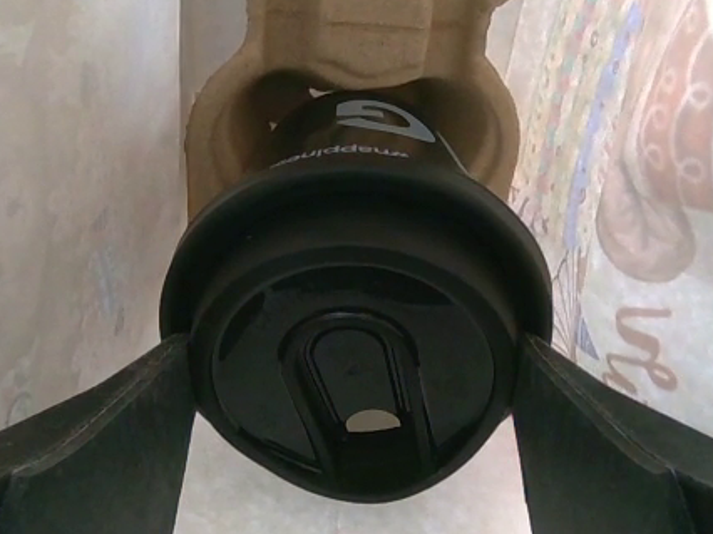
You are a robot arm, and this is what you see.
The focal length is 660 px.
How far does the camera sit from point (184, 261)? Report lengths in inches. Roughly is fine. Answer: 5in
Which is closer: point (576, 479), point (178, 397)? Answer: point (576, 479)
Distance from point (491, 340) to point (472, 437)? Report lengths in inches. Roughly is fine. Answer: 1in
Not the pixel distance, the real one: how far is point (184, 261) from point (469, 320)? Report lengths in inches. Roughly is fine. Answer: 2in
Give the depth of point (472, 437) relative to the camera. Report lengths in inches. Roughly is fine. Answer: 5in
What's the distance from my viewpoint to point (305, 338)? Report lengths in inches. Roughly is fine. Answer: 5in
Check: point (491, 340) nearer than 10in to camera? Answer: yes
